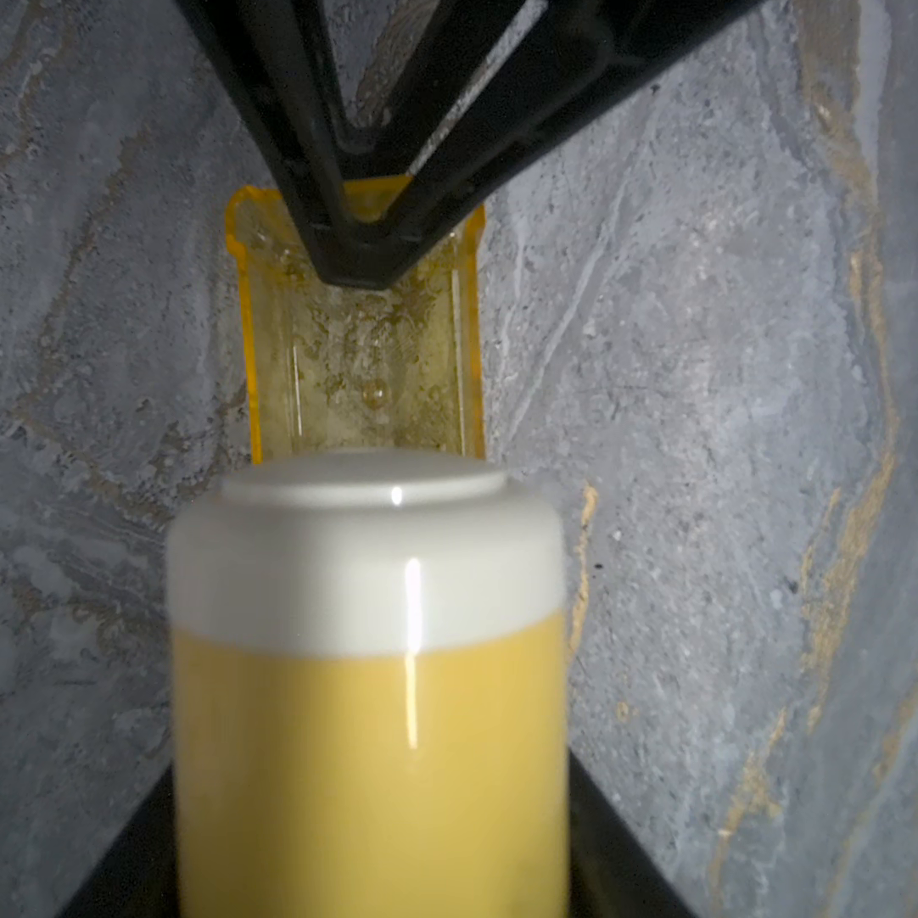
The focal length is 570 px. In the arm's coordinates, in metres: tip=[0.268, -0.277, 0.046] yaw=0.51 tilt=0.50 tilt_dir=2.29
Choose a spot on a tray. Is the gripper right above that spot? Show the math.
Tray: pixel (361, 370)
Spot straight below the gripper: (400, 671)
Offset right in the picture ~ -0.009 m
Offset up in the picture ~ 0.066 m
Picture right, in the arm's axes = (cos(yaw), sin(yaw)) = (cos(0.51), sin(0.51)) = (0.873, 0.488)
Picture up, in the arm's axes = (-sin(yaw), cos(yaw)) = (-0.488, 0.873)
Move = offset right * picture right + offset up * picture up = -0.009 * (0.873, 0.488) + 0.066 * (-0.488, 0.873) = (-0.040, 0.053) m
Goal = tip + move = (0.268, -0.277) + (-0.040, 0.053) = (0.228, -0.224) m
Distance to move = sqrt((-0.040)**2 + 0.053**2) = 0.066 m
Lined up (within 0.02 m)? 0.066 >= 0.02, so no
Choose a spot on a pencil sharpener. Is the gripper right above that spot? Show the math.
Pencil sharpener: pixel (367, 714)
Spot straight below the gripper: (400, 671)
Offset right in the picture ~ 0.002 m
Offset up in the picture ~ 0.023 m (measured in the arm's xy plane; from this camera angle, the point appears below the landing spot)
Picture right, in the arm's axes = (cos(yaw), sin(yaw)) = (cos(0.51), sin(0.51)) = (0.873, 0.488)
Picture up, in the arm's axes = (-sin(yaw), cos(yaw)) = (-0.488, 0.873)
Move = offset right * picture right + offset up * picture up = 0.002 * (0.873, 0.488) + 0.023 * (-0.488, 0.873) = (-0.009, 0.021) m
Goal = tip + move = (0.268, -0.277) + (-0.009, 0.021) = (0.259, -0.256) m
Distance to move = sqrt((-0.009)**2 + 0.021**2) = 0.023 m
Lined up (within 0.02 m)? 0.023 >= 0.02, so no
